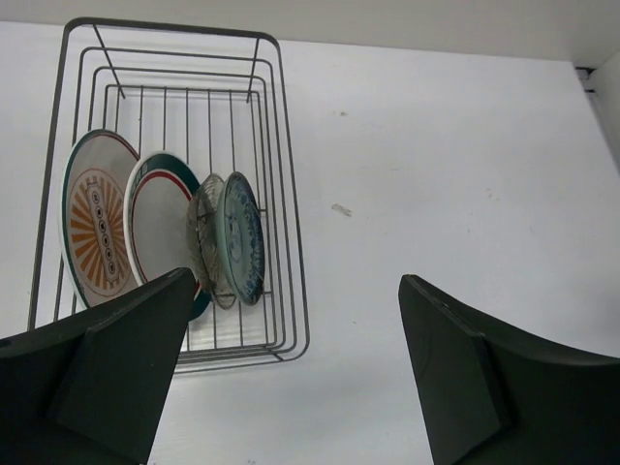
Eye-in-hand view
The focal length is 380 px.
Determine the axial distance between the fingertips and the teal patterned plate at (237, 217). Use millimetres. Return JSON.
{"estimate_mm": 215}
